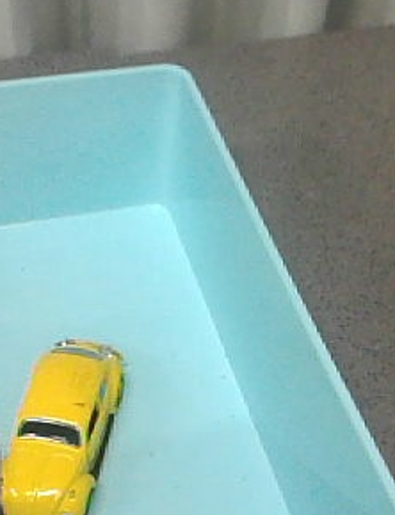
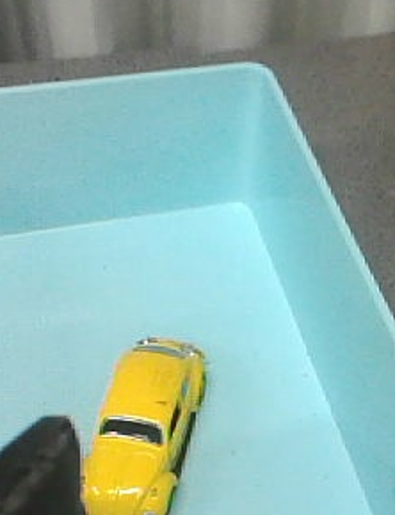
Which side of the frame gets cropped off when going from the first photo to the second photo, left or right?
Right.
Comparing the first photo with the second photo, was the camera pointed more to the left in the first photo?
No.
